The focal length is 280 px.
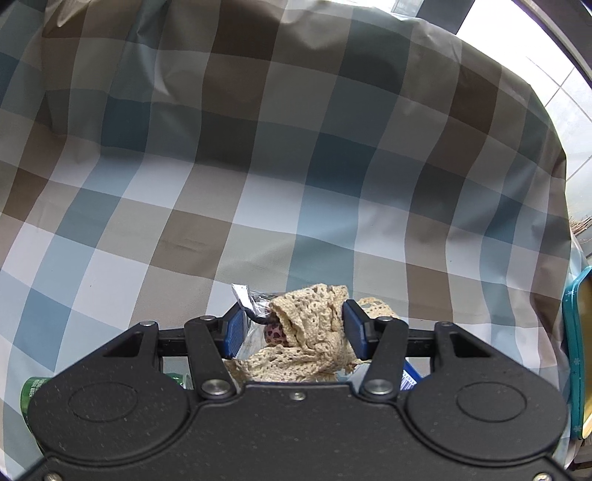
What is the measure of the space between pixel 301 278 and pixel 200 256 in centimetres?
9.3

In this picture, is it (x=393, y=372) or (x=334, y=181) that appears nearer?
(x=393, y=372)

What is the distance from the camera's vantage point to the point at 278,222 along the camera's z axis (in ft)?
0.884

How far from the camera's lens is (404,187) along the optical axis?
0.974 feet

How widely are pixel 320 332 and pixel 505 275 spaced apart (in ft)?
1.111

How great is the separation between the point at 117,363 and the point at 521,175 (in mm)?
428

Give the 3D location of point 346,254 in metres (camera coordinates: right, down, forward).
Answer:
(0.047, 0.012, 0.271)

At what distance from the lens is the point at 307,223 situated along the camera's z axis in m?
0.276

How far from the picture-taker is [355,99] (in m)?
0.234

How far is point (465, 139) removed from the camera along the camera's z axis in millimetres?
253

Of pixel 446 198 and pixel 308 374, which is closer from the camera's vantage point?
pixel 308 374

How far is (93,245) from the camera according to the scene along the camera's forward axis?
0.211 metres

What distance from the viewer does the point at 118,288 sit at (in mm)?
200

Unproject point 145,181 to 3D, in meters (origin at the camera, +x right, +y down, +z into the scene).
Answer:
(-0.164, -0.065, 0.257)

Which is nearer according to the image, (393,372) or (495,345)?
(393,372)

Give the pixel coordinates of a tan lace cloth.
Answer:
[315, 333]

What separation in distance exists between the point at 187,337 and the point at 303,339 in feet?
0.211

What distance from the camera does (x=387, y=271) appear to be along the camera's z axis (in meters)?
0.274
